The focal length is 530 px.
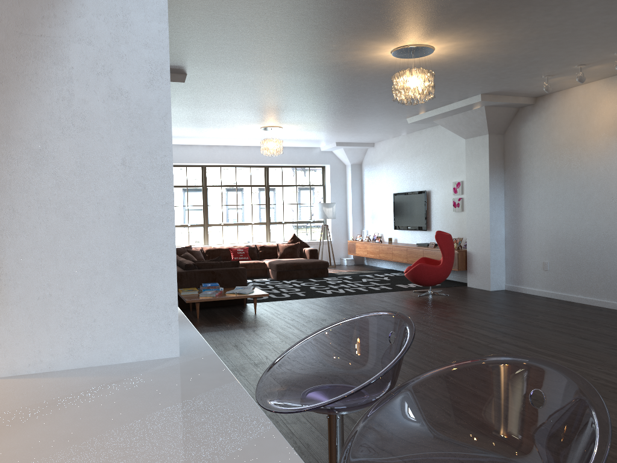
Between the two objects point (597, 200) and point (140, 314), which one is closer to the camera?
point (140, 314)

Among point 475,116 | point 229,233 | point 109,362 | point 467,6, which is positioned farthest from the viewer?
point 229,233

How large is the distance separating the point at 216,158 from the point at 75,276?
36.4ft

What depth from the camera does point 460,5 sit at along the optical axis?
4.33m

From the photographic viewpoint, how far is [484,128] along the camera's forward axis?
8.57 m

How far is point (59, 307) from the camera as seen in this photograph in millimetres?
1709

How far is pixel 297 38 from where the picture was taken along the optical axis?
16.5 feet

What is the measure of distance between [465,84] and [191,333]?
19.5ft

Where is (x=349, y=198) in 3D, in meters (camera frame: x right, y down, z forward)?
(1.05, -0.84, 13.62)

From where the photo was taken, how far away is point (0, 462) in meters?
1.07

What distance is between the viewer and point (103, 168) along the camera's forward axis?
5.73ft

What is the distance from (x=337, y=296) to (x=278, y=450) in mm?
7446

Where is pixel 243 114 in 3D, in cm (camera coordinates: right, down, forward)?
(-108, -192, 882)

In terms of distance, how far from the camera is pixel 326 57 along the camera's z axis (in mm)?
5681

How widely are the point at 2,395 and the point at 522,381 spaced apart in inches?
53.4

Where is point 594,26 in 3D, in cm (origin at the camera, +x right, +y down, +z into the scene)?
(262, -188, 490)

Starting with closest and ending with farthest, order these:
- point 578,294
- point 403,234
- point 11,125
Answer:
point 11,125
point 578,294
point 403,234

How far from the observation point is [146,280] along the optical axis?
1.80 metres

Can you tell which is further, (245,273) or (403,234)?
(403,234)

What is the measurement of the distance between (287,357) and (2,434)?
87cm

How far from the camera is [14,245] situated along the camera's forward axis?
1661 millimetres

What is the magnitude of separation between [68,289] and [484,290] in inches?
316
